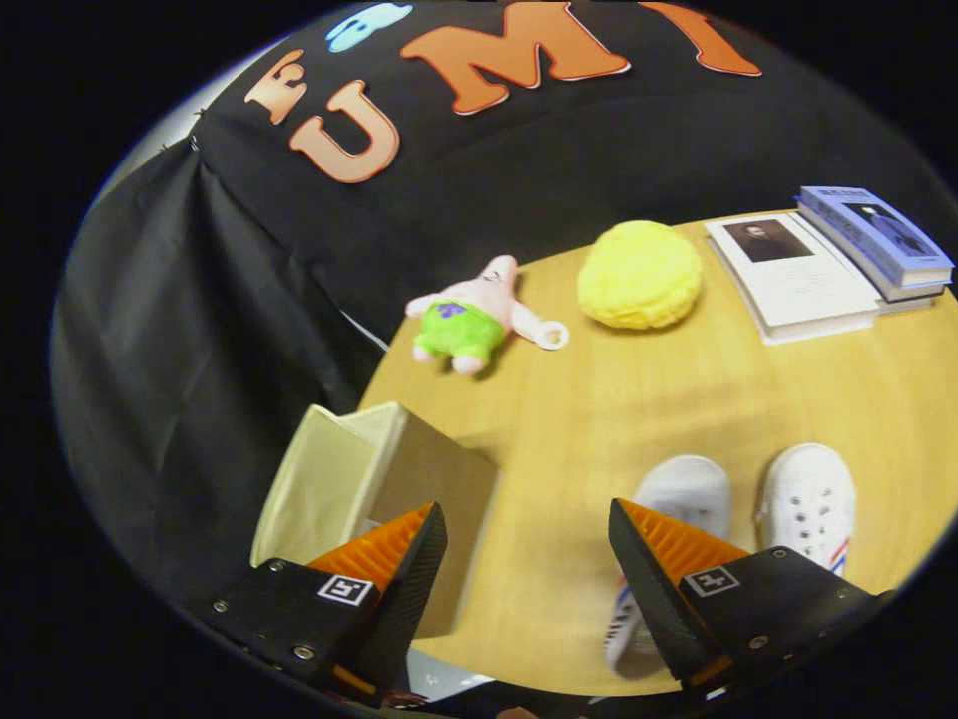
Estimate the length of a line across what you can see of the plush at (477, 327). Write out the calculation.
Physical size ~ 19.0 cm
Edges: (415, 359), (523, 304)
Apparent size = sqrt((523 - 415)**2 + (359 - 304)**2) = 121 px
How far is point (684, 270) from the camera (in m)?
0.307
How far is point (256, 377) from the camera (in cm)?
69.7
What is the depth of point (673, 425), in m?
0.303
